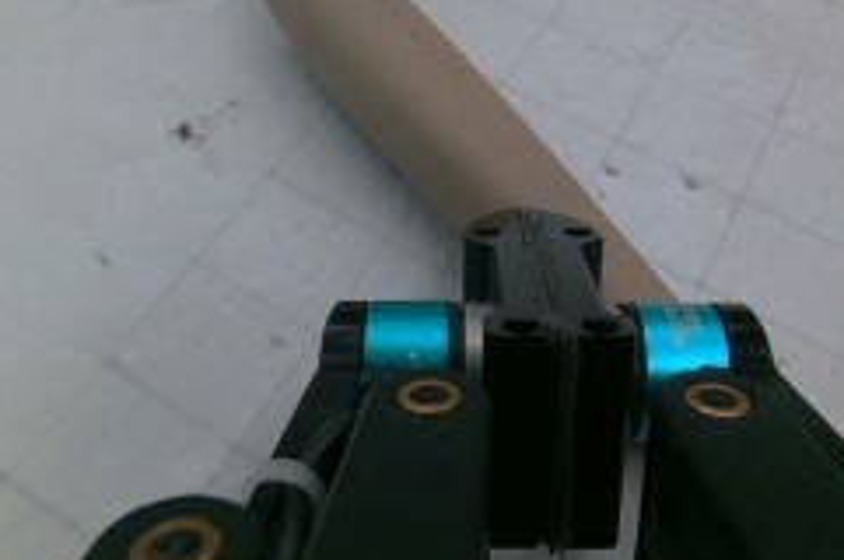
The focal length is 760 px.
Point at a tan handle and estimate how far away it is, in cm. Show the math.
Pixel: (411, 92)
Edges: (402, 167), (489, 86)
Size in the image = √((489 - 402)² + (167 - 86)²) = 119 px
Actual size ≈ 1.9 cm
Depth = focal length × actual size / size in the image = 760 × 1.9 / 119 = 12.1 cm
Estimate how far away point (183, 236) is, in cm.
12.3
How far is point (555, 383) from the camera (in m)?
0.07
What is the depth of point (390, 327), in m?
0.08
